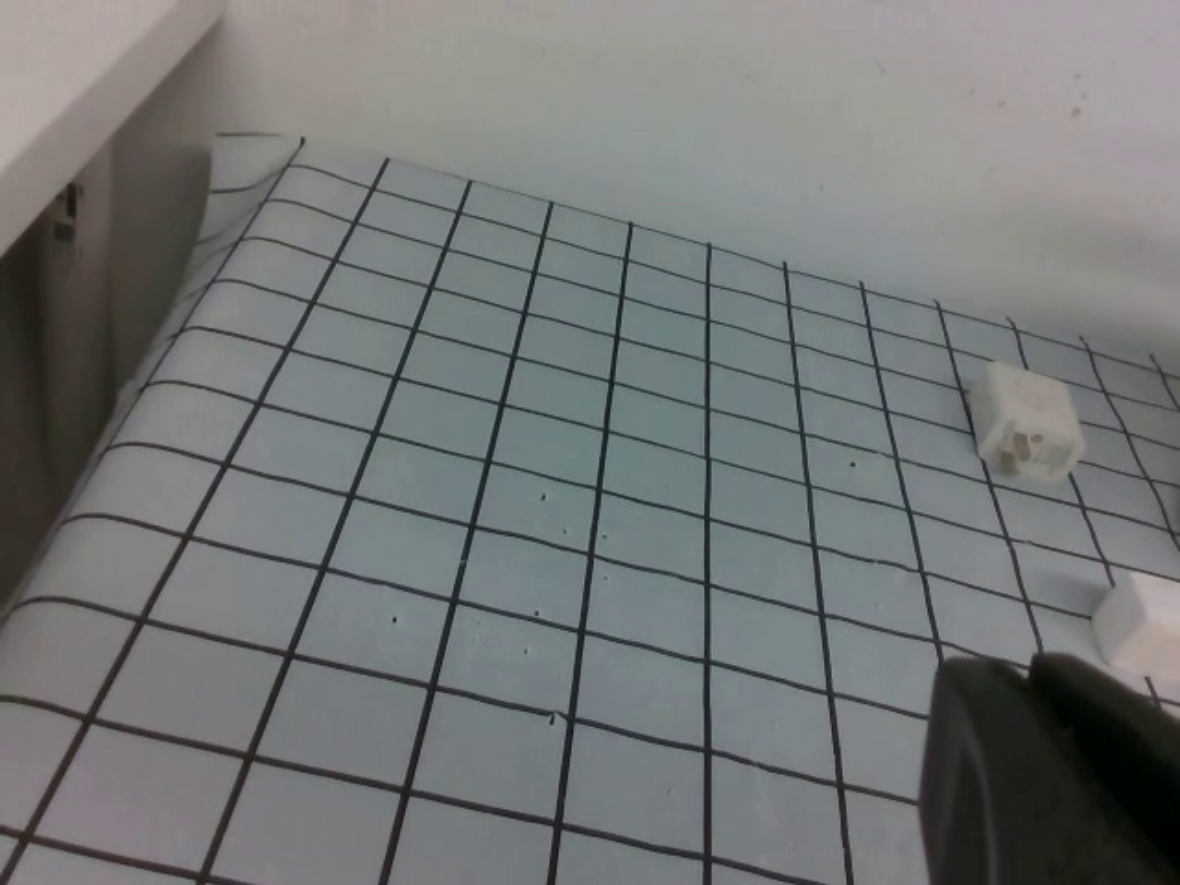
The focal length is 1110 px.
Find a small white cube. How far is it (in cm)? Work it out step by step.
Pixel: (1144, 618)
Edge pixels: (1135, 574), (1135, 673)
Size in the image = 673 - 574 = 99 px
True size ≈ 4.4 cm
Distance = focal length × true size / size in the image = 1110 × 4.4 / 99 = 49.3 cm
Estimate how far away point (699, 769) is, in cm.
39.3
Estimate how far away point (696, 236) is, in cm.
71.5
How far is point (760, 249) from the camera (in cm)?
71.7
